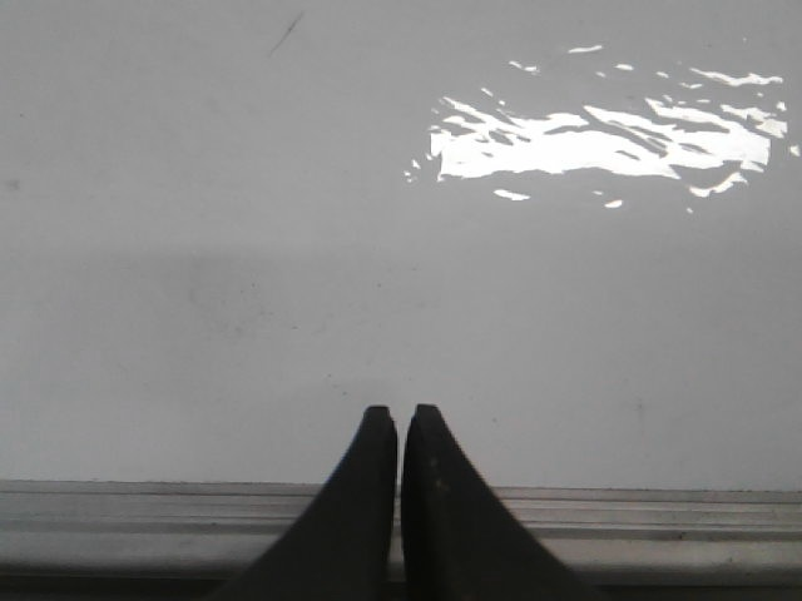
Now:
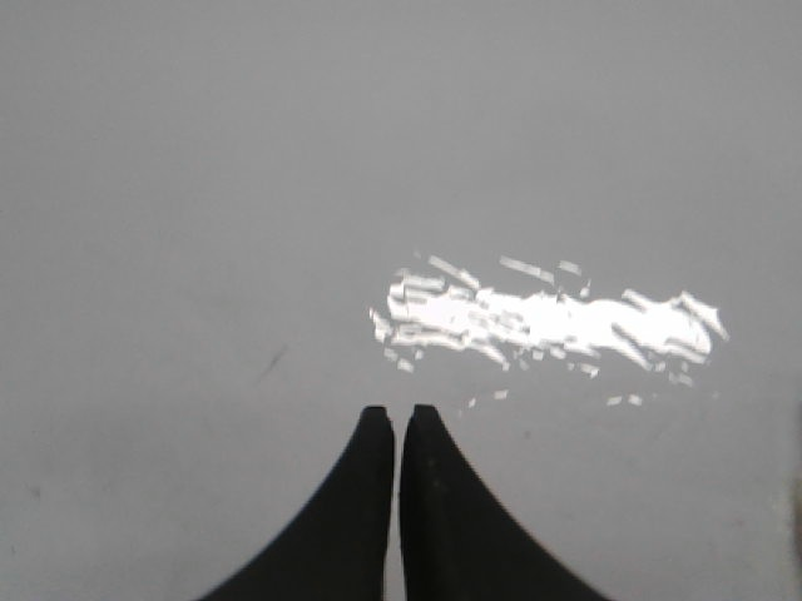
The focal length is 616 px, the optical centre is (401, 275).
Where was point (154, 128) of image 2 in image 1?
out of view
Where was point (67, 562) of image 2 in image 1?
[73, 280]
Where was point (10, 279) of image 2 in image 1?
out of view
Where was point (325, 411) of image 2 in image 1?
[364, 98]
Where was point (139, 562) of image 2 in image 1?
[159, 276]
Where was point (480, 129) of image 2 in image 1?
out of view
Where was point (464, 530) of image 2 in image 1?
on the gripper
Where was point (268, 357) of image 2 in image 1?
[286, 37]
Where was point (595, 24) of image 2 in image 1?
out of view
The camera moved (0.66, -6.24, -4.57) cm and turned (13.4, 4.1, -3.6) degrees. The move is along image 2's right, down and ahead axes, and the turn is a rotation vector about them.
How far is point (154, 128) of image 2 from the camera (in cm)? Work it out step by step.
Match in image 1: out of view, so can't triangulate
Depth: about 28.8 cm
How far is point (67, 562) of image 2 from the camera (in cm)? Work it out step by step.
Match in image 1: (73, 280)
Lens distortion: small
Corrected for the turn = (73, 280) rotated by (-13.4, -4.1, 3.6) degrees = (0, 407)
Parallax in y = 407 - 562 = -155 px
Pixels from centre = 407 - 275 = 132 px
Depth = (focal length * move down - pixels from centre * move ahead) / parallax = (616 * (-6.24) - 132 * (-4.57)) / (-155) = (-3843.84 - (-603.24)) / (-155) = -3240.6 / (-155) = 20.9 cm
